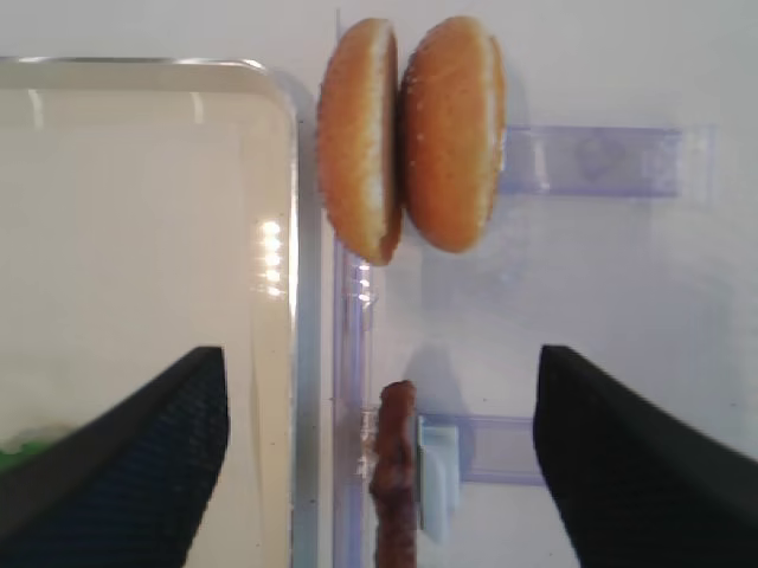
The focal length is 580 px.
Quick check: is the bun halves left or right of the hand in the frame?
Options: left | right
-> right
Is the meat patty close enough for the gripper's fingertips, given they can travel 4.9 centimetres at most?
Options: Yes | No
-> No
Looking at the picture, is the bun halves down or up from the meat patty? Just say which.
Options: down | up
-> up
